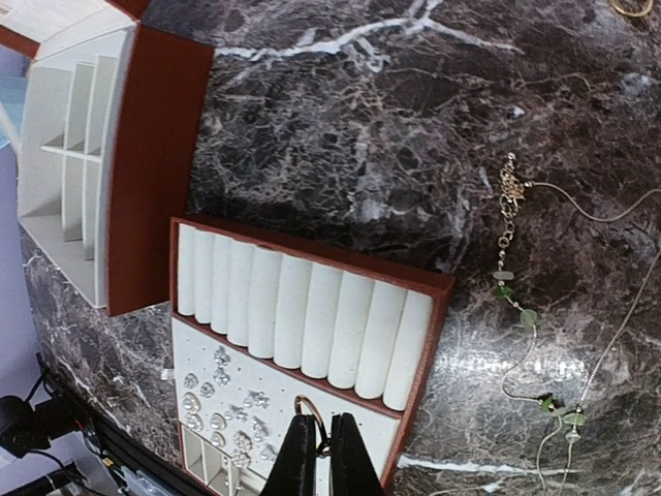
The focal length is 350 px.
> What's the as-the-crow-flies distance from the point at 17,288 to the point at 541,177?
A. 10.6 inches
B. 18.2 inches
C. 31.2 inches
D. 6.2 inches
C
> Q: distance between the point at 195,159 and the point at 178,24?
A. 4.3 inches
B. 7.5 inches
A
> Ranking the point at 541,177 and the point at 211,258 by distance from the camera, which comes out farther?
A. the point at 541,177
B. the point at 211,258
B
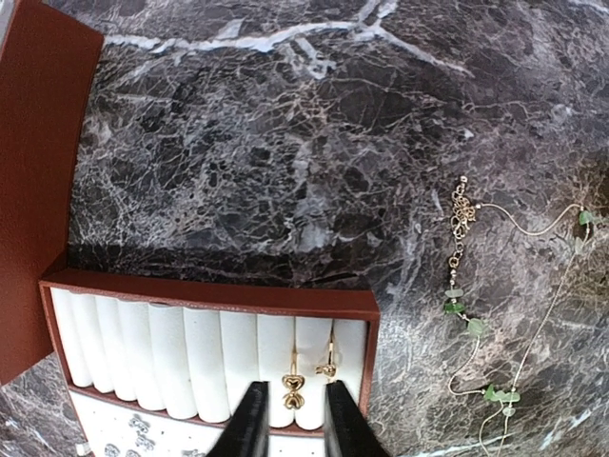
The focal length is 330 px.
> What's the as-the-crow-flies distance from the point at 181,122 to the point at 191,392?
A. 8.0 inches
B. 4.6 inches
B
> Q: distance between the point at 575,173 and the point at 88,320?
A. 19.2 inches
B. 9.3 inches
B
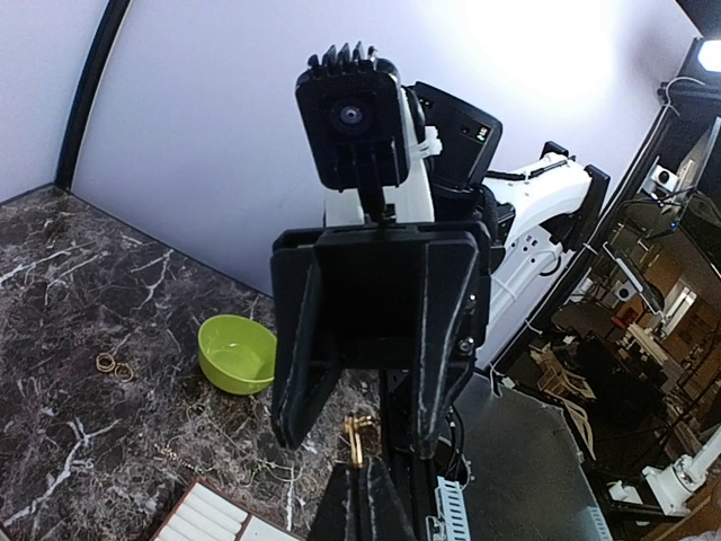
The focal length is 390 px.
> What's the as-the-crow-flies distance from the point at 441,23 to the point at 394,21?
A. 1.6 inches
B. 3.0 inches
B
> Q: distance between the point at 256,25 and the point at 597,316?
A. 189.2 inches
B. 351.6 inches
A
